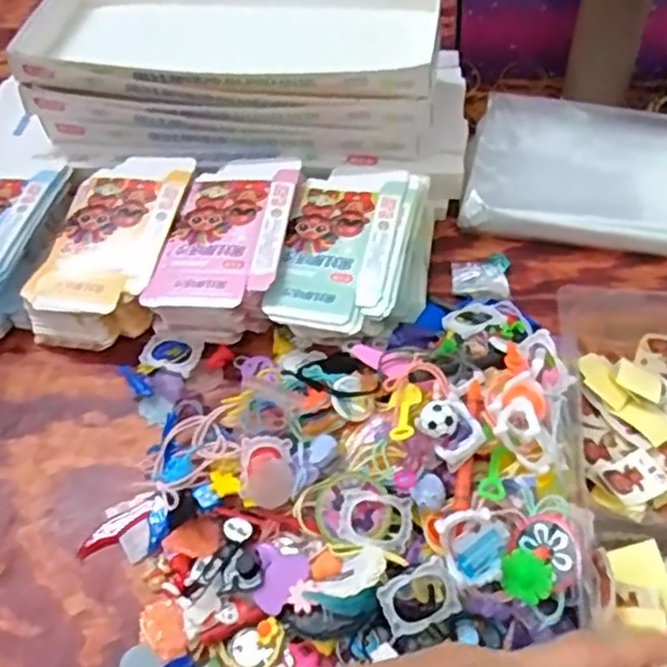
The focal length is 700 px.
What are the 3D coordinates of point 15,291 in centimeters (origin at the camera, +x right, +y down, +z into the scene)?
(-24.1, -3.3, 54.3)

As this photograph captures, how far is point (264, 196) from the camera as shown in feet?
1.764

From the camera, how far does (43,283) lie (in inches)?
21.42

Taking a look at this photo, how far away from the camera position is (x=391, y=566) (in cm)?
40.9

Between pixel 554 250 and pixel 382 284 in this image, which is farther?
pixel 554 250

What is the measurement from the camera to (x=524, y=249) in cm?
59.0

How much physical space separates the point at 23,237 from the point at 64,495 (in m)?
0.211

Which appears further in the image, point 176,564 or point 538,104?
point 538,104

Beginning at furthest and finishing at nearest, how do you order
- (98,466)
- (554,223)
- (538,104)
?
(538,104) > (554,223) > (98,466)

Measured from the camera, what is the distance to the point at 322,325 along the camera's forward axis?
49.2 centimetres

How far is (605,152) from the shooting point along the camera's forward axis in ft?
1.997

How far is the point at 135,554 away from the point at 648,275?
17.23 inches

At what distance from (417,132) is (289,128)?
10.6cm

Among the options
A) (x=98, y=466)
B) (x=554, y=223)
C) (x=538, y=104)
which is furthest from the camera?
(x=538, y=104)

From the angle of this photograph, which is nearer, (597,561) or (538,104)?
(597,561)

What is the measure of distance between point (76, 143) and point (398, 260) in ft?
1.043

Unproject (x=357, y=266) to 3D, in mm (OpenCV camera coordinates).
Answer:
(19, -50, 514)

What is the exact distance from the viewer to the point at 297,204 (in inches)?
21.38

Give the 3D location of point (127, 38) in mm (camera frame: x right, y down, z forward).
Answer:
(-195, -281, 659)

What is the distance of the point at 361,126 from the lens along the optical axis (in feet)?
1.836

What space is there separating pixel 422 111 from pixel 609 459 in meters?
0.297

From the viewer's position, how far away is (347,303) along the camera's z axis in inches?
19.61

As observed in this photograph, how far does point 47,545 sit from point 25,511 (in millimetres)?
31
